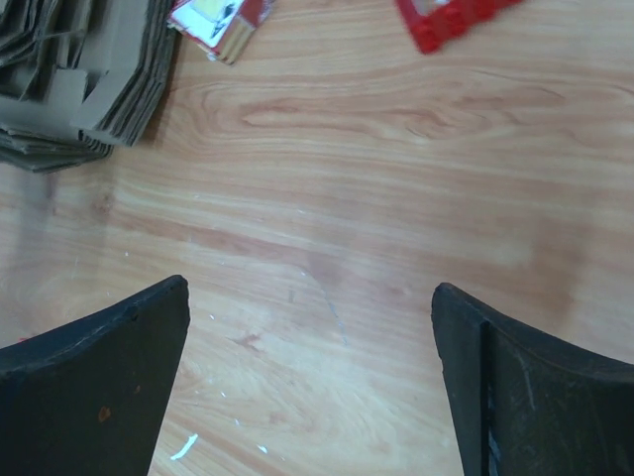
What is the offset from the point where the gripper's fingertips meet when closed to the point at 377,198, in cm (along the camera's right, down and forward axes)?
(4.0, -4.1, 10.8)

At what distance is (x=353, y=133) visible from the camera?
10.56 inches

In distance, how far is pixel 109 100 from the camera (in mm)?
322

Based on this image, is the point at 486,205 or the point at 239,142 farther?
the point at 239,142

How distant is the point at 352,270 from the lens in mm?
262

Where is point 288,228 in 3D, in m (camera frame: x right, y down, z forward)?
(-0.019, -0.006, 0.286)

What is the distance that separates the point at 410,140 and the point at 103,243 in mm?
281

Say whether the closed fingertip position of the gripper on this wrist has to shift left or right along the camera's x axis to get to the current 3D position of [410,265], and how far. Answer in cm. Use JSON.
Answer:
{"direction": "right", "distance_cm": 5.7}

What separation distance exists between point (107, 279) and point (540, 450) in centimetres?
37.2

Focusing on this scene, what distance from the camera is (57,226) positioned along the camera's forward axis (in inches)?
16.21

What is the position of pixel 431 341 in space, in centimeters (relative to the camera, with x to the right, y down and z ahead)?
(6.4, 5.8, 23.6)

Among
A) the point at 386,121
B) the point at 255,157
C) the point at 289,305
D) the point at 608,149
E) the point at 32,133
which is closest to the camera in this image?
the point at 608,149

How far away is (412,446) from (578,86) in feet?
0.69

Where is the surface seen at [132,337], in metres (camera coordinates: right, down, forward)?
(-0.046, 0.025, 0.107)

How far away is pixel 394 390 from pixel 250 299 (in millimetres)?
114

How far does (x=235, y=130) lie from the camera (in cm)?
31.4

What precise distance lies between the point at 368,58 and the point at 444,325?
0.20 metres

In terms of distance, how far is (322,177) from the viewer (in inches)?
10.89

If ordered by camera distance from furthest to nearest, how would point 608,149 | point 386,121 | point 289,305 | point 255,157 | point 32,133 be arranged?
point 32,133 > point 255,157 > point 289,305 > point 386,121 > point 608,149

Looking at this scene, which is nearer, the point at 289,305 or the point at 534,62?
the point at 534,62

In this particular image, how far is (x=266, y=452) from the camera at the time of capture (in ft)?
0.92

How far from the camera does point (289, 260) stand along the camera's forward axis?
284mm

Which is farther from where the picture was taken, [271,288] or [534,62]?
[271,288]

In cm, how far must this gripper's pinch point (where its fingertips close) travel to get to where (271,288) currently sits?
14.3

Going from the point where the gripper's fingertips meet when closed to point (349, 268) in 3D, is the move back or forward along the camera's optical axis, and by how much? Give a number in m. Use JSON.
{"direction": "forward", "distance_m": 0.113}

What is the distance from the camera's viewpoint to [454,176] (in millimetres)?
236

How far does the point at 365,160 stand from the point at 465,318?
0.552ft
